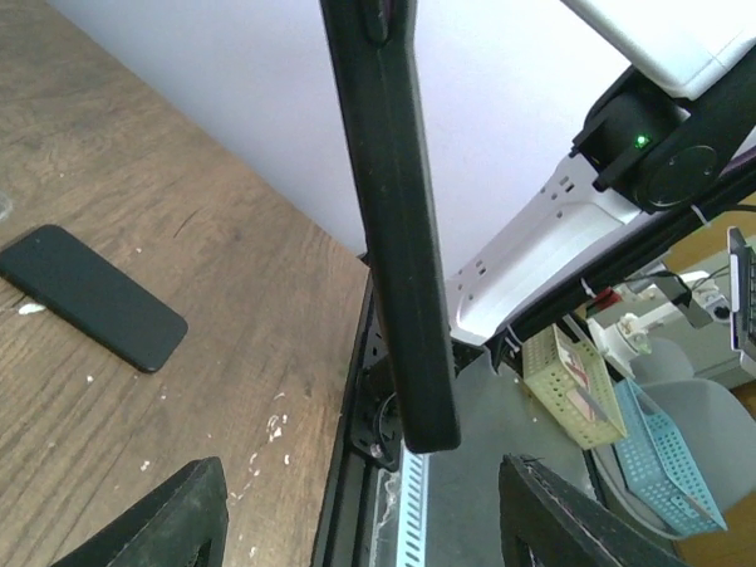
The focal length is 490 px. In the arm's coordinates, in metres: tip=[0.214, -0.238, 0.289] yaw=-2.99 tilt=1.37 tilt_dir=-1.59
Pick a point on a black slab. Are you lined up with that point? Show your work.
Black slab: pixel (91, 297)
Going straight down, the gripper lands: below the picture
Error right in the picture: about -0.066 m
Error up in the picture: about 0.264 m
Picture right, in the arm's axes = (cos(yaw), sin(yaw)) = (cos(-2.99), sin(-2.99)) = (-0.989, -0.151)
Picture up, in the arm's axes = (-sin(yaw), cos(yaw)) = (0.151, -0.989)
Move = error right * picture right + error up * picture up = -0.066 * (-0.989, -0.151) + 0.264 * (0.151, -0.989) = (0.105, -0.251) m
Goal = tip + move = (0.214, -0.238) + (0.105, -0.251) = (0.319, -0.489) m
Distance to move = sqrt(0.105^2 + (-0.251)^2) = 0.272 m
Lined up (within 0.02 m)? 0.272 >= 0.02, so no
